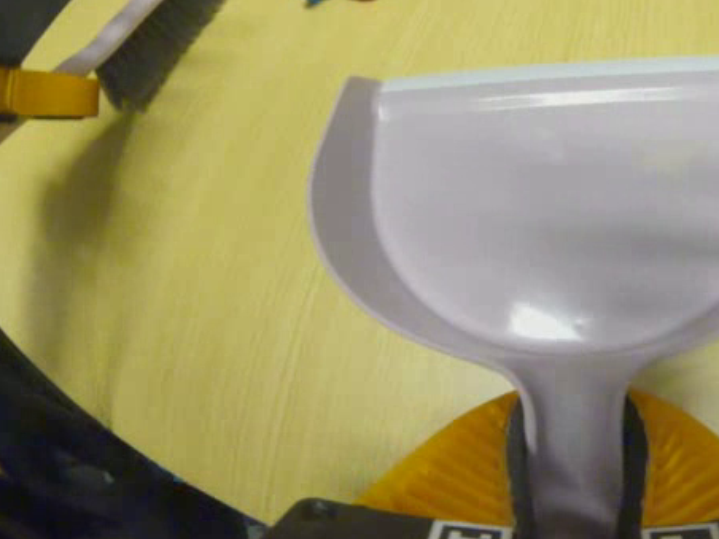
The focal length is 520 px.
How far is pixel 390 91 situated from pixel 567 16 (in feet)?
0.37

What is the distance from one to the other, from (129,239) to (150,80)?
142mm

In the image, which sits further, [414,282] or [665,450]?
[414,282]

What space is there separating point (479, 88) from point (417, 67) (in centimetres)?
7.0

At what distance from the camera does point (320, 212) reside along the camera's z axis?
7.35 inches

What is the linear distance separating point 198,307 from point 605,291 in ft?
0.64

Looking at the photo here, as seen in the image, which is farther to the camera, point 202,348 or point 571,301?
point 202,348

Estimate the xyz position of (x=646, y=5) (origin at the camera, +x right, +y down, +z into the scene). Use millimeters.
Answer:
(142, -161, 214)

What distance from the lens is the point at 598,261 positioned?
0.540ft

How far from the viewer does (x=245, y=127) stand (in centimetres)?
29.1

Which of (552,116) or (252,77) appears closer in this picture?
(552,116)

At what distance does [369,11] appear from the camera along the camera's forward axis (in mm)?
290

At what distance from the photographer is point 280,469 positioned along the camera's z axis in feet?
0.71

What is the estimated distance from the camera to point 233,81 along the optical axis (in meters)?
0.31

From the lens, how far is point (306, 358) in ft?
0.74

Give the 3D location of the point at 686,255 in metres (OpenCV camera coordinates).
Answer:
(0.108, -0.004, 0.151)

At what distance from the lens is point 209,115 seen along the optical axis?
310 mm
